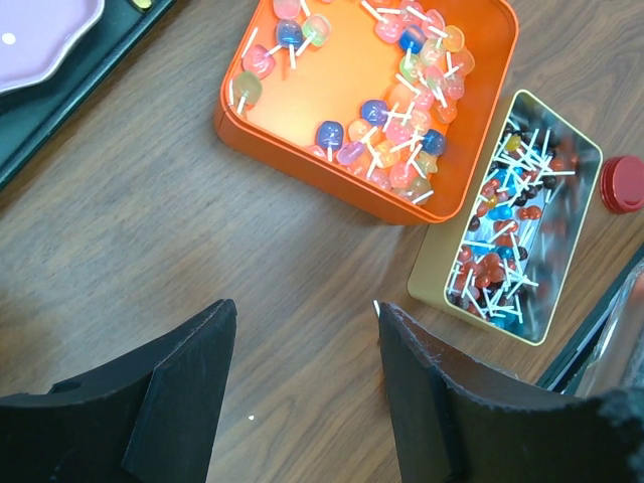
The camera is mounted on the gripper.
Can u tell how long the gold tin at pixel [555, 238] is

196 mm

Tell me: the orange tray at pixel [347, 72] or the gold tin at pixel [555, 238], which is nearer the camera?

The orange tray

